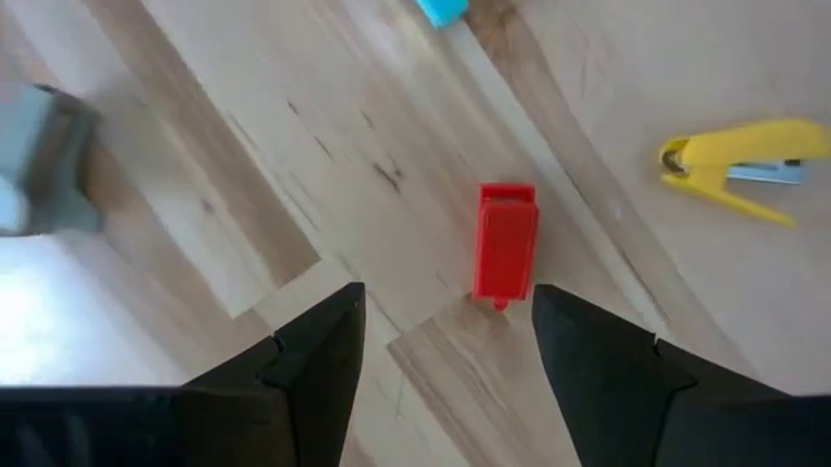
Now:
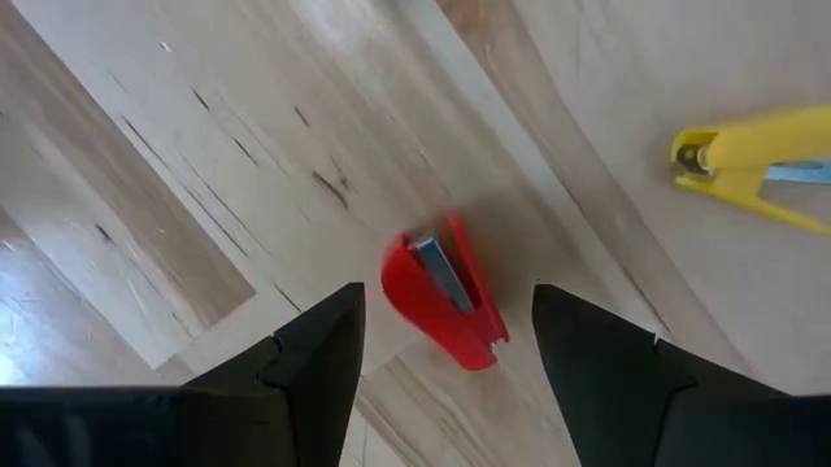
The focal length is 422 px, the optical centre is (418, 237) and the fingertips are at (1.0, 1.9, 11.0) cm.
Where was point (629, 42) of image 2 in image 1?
[625, 70]
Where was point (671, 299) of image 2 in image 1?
[660, 277]
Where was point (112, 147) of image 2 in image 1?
[219, 137]
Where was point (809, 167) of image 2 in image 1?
[765, 169]
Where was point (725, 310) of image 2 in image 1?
[706, 289]
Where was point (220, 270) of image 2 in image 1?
[294, 239]
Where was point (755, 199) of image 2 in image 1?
[720, 192]
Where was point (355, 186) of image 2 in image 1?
[405, 175]
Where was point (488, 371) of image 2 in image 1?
[507, 331]
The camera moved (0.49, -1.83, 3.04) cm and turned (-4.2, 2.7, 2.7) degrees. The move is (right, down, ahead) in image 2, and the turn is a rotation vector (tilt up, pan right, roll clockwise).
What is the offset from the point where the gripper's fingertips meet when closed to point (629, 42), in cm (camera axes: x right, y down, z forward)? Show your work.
Same point in image 1: (625, 70)
Lens distortion: small
With the camera's turn undone = (625, 70) rotated by (4.2, -2.7, -2.7) degrees = (598, 28)
Shift in x = 598 - 629 = -31 px
Pixels from centre = 598 - 418 = 180 px
Depth = (focal length · move right - pixels from centre · move ahead) / shift = (422 · 0.49 - 180 · 3.04) / (-31) = (206.78 - 547.2) / (-31) = -340.42 / (-31) = 11.0 cm
Right of the camera ≈ 5.6 cm
Down from the camera ≈ -5.2 cm
Offset = (right, down, depth) - fingertips = (5.6, -5.2, 11.0) - (1.0, 1.9, 11.0) = (4.6, -7.1, 0.0) cm
Would closing now pinch that exact spot? no
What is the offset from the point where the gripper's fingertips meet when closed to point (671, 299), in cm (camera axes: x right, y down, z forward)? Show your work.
Same point in image 1: (660, 277)
Lens distortion: small
With the camera's turn undone = (660, 277) rotated by (4.2, -2.7, -2.7) degrees = (634, 235)
Shift in y = 235 - 299 = -64 px
Pixels from centre = 235 - 237 = -2 px
Depth = (focal length · move down - pixels from centre · move ahead) / shift = (422 · (-1.83) - (-2) · 3.04) / (-64) = (-772.26 - (-6.08)) / (-64) = -766.18 / (-64) = 12.0 cm
Right of the camera = (x - centre x) · depth / focal length = (671 - 418) · 12.0 / 422 = 7.2 cm
Down from the camera = (y - centre y) · depth / focal length = (299 - 237) · 12.0 / 422 = 1.8 cm
Offset = (right, down, depth) - fingertips = (7.2, 1.8, 12.0) - (1.0, 1.9, 11.0) = (6.2, -0.1, 1.0) cm
Would closing now pinch that exact spot? no
